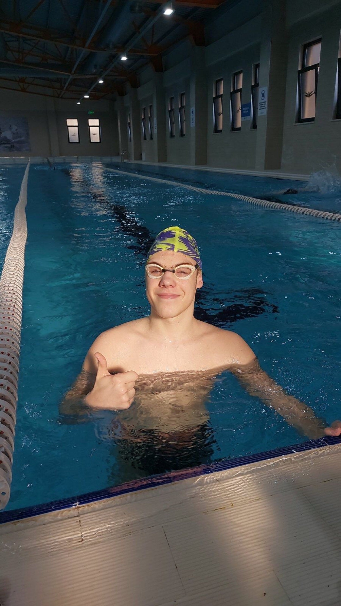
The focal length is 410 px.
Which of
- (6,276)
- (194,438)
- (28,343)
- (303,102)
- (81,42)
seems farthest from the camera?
(81,42)

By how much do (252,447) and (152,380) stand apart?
0.67 meters

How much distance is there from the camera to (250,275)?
16.8ft

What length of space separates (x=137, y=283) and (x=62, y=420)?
282 centimetres

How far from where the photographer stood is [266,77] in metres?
13.1

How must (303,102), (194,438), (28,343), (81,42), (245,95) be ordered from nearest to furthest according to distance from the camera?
(194,438)
(28,343)
(303,102)
(245,95)
(81,42)

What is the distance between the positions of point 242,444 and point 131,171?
20.7 metres

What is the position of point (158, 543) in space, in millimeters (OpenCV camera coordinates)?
(-30, 626, 1063)

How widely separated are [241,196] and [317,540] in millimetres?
9833

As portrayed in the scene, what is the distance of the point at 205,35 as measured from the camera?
57.2 feet

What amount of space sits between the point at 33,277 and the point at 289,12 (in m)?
12.2

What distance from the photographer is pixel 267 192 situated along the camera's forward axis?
10.8 metres

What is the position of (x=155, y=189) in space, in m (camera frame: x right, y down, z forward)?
(-0.49, -3.69, 13.27)

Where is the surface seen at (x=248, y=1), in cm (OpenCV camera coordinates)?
(262, -1013, 1374)

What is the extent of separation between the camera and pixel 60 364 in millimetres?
3207

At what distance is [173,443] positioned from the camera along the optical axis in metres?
2.00

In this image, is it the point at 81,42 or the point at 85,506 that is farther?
the point at 81,42

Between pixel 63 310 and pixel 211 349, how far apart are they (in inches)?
93.5

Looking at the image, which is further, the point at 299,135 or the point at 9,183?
the point at 9,183

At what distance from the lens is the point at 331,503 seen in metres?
1.17

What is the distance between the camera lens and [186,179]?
49.3 feet

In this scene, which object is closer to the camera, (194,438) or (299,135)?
(194,438)

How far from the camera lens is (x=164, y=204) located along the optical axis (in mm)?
10250
